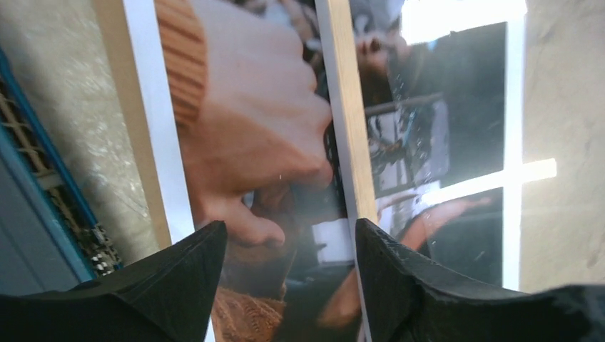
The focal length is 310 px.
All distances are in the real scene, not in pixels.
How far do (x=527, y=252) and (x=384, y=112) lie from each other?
215 millimetres

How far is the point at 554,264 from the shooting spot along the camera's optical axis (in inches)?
12.47

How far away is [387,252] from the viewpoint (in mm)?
99

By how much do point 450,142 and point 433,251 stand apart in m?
0.095

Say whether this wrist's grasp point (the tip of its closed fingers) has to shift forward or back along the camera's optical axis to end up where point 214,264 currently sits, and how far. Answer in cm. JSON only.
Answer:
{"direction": "back", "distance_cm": 2.2}

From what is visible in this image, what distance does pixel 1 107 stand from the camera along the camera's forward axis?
0.157 meters

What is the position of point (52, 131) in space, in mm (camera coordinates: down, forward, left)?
(-26, 185, 155)

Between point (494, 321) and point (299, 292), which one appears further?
point (299, 292)

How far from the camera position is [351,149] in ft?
0.703

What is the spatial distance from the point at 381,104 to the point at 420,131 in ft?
0.135

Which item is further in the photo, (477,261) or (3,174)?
(477,261)

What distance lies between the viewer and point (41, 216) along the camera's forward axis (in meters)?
0.154

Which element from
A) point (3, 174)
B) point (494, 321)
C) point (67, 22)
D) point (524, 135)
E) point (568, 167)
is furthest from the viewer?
point (568, 167)

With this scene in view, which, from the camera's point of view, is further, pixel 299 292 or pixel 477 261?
pixel 477 261

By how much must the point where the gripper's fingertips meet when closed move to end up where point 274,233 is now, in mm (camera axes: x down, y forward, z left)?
(19, 80, 17)

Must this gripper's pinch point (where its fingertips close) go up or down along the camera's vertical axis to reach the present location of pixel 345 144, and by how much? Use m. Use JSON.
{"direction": "up", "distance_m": 0.045}

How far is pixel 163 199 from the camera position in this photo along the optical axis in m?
0.201

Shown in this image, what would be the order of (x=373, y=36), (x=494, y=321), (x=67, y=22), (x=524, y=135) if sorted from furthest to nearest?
(x=524, y=135) → (x=373, y=36) → (x=67, y=22) → (x=494, y=321)

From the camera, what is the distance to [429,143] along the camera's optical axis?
0.249 meters

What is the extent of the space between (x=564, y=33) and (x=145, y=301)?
37.1cm

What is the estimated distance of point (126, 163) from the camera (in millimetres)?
198

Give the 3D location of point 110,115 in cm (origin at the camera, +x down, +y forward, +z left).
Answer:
(-3.7, 19.1, 12.3)

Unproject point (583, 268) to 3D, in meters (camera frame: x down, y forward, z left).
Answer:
(0.102, 0.329, -0.300)

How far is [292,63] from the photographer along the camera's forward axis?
0.694 feet

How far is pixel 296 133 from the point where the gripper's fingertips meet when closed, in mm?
90

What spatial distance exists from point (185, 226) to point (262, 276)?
0.226ft
